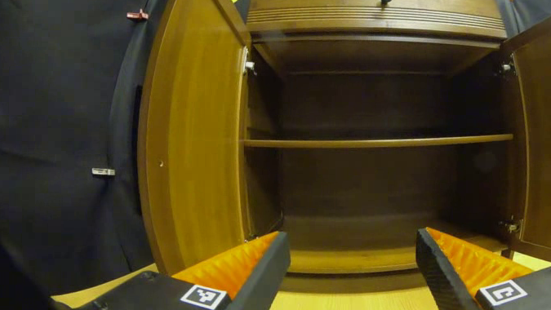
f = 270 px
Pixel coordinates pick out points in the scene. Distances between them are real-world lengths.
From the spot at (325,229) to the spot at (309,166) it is 23.0 centimeters.
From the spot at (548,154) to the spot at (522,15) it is 123.3 centimeters.
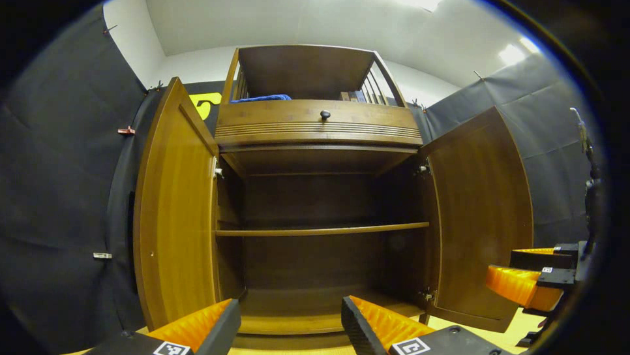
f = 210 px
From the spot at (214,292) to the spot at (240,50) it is 96.5 centimeters.
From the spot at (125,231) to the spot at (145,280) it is 87.7 centimeters.
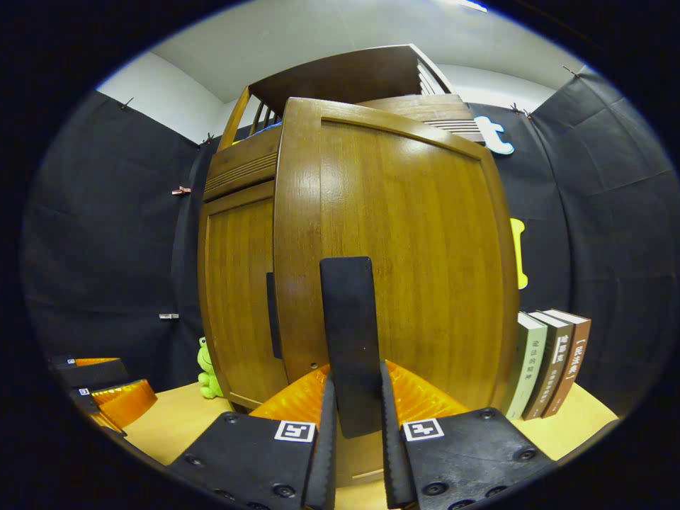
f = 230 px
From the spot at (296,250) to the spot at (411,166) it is 14.2 centimeters.
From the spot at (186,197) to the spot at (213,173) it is 76.3 centimeters.
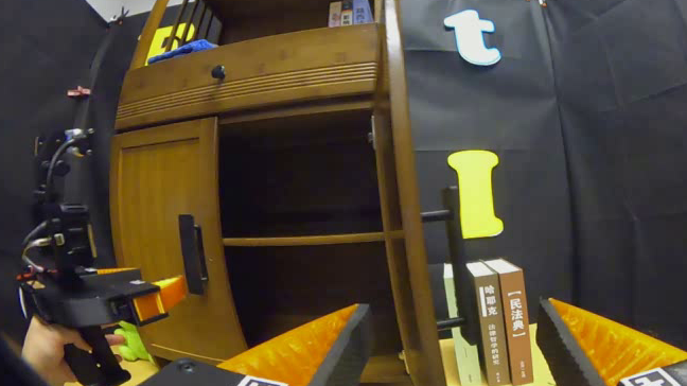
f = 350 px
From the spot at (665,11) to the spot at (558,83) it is 55.8 centimeters.
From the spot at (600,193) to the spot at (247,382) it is 108.5 centimeters.
